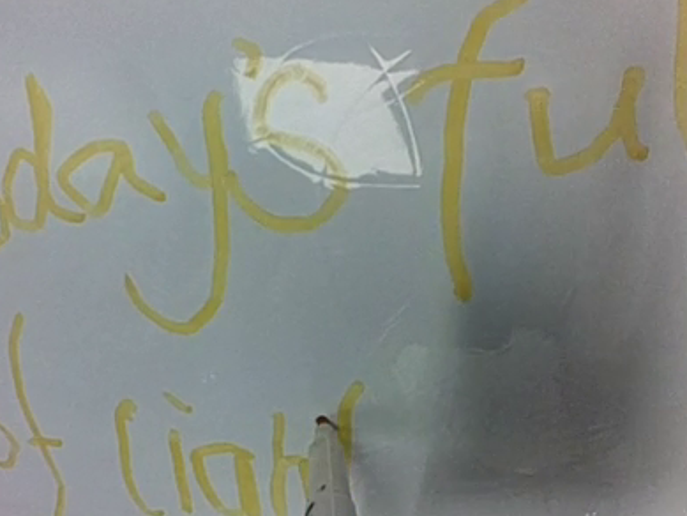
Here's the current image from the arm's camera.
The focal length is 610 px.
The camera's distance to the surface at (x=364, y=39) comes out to 112 millimetres.
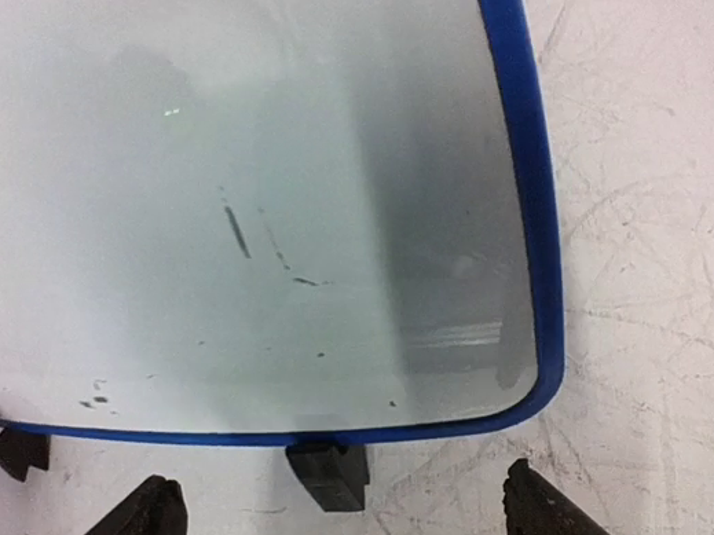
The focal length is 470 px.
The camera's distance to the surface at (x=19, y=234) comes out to 96 millimetres.
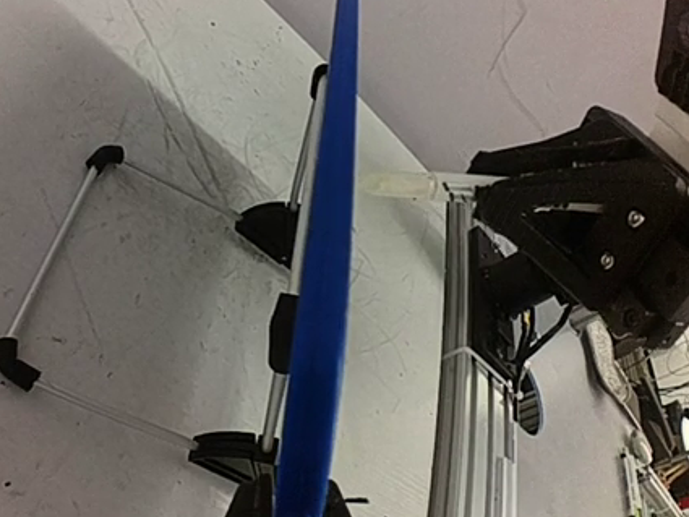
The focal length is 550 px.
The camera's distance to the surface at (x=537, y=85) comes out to 634 millimetres.
